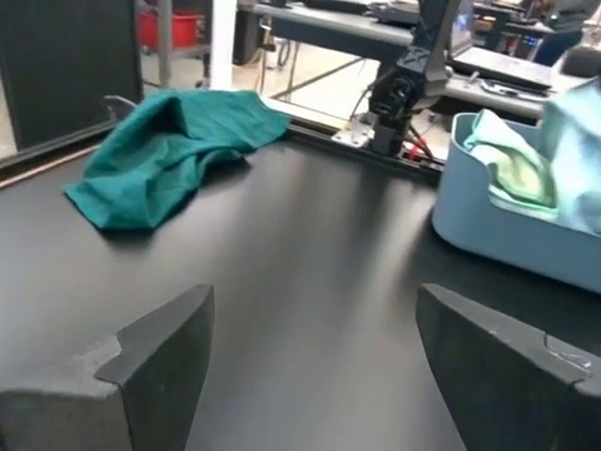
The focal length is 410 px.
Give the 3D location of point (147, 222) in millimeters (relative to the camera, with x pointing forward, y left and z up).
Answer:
(419, 162, 3)

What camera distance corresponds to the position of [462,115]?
56.0 centimetres

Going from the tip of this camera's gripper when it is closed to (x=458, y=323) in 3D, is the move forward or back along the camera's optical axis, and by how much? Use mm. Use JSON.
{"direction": "back", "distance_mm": 25}

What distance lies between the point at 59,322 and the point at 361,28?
3.293 feet

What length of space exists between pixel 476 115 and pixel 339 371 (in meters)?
0.422

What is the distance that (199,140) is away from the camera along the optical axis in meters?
0.563

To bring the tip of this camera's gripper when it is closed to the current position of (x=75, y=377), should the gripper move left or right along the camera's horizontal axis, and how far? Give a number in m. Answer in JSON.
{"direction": "left", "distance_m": 0.039}

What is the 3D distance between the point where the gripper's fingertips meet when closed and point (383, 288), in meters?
0.327

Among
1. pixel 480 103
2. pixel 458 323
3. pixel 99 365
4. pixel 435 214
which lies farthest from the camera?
pixel 480 103

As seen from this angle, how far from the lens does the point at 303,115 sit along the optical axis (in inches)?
30.83

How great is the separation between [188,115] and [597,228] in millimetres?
531

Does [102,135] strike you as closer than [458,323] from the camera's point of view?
No

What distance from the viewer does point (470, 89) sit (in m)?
1.022

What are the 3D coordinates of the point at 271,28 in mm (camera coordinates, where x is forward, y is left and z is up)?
(1115, 82, 543)

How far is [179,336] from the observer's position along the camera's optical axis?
0.079m

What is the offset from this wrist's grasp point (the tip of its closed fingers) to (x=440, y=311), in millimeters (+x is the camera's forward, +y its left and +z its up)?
(-17, -27, 1)

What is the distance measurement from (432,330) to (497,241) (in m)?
0.423

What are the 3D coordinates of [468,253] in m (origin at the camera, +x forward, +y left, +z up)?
(0.506, -0.205, -0.035)

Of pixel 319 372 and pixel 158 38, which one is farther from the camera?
pixel 158 38

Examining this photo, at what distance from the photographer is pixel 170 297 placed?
1.184ft

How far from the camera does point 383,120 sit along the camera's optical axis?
0.647 metres

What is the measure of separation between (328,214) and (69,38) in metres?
1.573

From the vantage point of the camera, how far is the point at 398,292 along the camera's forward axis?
423mm

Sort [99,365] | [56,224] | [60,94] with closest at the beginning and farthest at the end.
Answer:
[99,365], [56,224], [60,94]

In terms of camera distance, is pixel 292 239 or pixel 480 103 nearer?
pixel 292 239

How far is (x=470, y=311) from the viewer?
0.086 meters

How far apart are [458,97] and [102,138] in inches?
32.31
